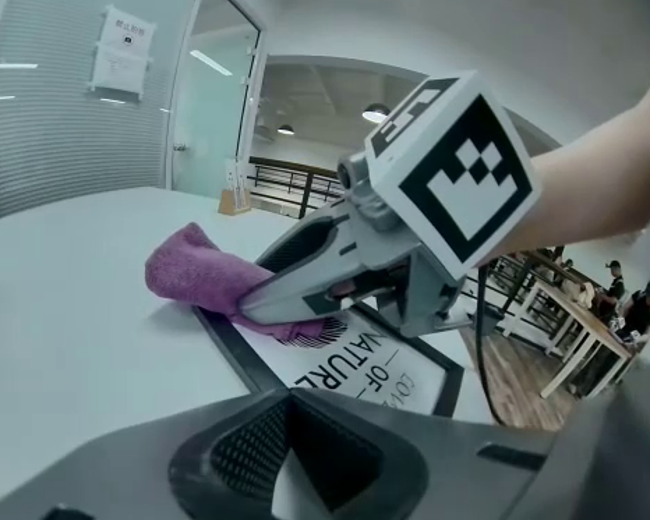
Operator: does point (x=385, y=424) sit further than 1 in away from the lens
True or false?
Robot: True.
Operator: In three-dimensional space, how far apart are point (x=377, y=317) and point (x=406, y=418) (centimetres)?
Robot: ~14.6 cm.
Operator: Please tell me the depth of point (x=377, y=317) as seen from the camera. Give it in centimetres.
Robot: ~20.8 cm.
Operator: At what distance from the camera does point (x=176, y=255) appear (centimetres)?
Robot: ~12.6 cm.
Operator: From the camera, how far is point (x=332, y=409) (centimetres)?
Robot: ~7.5 cm.
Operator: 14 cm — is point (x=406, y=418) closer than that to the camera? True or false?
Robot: True.
